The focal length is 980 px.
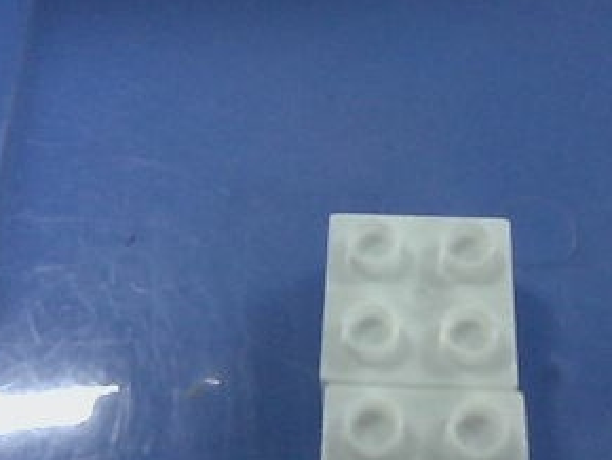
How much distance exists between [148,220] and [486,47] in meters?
0.084

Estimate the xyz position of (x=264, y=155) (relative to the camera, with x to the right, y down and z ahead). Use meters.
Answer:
(-0.009, -0.016, 0.205)

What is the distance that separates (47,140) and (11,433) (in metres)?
0.065

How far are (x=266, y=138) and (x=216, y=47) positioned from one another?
0.029 m

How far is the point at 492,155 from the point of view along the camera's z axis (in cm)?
20.1

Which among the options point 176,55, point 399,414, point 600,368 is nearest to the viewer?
point 399,414

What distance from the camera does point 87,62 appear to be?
8.69 inches

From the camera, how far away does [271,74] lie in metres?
0.216

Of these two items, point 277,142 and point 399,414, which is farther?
point 277,142

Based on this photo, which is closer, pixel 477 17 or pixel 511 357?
pixel 511 357

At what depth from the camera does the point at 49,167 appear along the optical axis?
0.206m

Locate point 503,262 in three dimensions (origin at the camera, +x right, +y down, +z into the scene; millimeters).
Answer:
(34, 6, 166)

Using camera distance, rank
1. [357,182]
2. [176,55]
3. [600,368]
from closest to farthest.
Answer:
[600,368], [357,182], [176,55]

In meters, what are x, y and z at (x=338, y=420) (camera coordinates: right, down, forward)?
(0.005, 0.030, 0.153)

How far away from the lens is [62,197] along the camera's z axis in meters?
0.202

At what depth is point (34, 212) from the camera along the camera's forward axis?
0.659 ft

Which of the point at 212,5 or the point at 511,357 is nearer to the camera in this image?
the point at 511,357

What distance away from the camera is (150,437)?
0.175 meters

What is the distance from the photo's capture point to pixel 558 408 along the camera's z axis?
173 mm

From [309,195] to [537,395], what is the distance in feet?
0.196

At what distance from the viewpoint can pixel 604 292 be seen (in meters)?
0.184

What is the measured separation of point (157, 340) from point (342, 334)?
0.043 m
